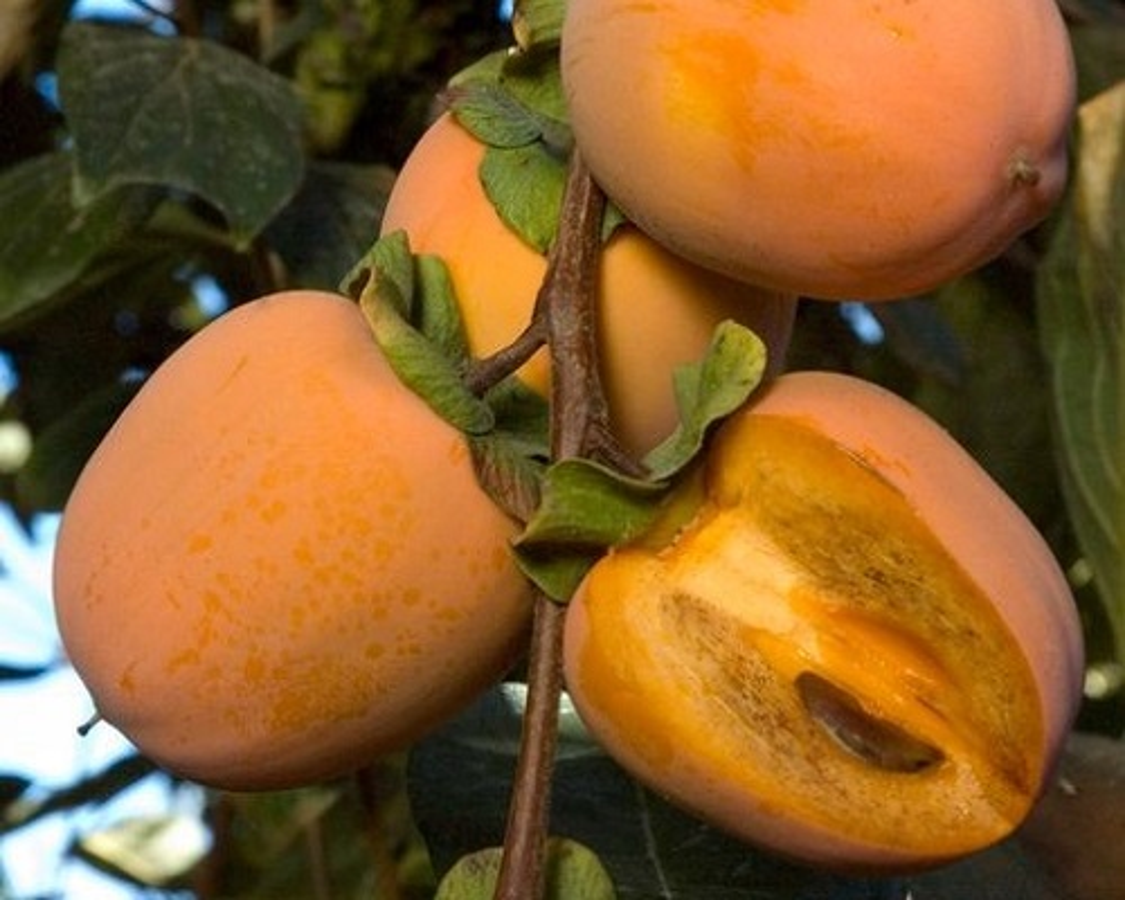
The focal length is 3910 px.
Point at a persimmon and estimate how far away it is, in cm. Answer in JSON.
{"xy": [835, 635], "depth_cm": 54.8}
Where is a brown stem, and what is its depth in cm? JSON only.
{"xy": [507, 358], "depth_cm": 57.9}
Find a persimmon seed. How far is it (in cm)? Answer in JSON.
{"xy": [862, 727], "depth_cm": 54.7}
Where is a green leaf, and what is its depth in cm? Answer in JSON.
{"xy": [181, 122], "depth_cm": 77.3}
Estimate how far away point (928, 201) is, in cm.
54.4
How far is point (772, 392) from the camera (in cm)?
56.0
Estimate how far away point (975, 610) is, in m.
0.534
